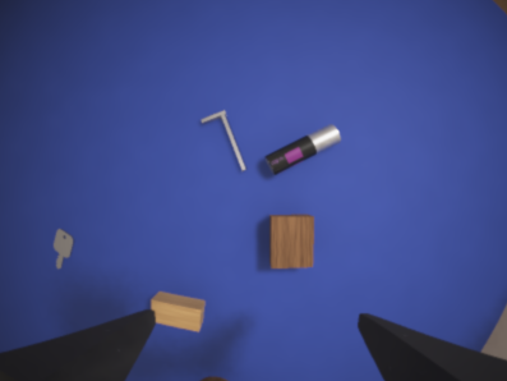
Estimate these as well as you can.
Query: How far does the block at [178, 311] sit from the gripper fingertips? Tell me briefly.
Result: Around 11.8 cm, I'd say.
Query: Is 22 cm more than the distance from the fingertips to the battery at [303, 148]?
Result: yes
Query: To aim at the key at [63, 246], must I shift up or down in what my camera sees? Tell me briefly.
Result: Shift up, then it points at the key at [63, 246].
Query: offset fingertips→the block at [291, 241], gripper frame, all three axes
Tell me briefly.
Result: Travel 2.7 cm to the right, 2.5 cm up and 9.2 cm forward.
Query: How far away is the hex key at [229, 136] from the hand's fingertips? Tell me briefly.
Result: Close to 15.6 cm.
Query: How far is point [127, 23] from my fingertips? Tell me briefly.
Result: The fingertips are 31.1 cm from point [127, 23].
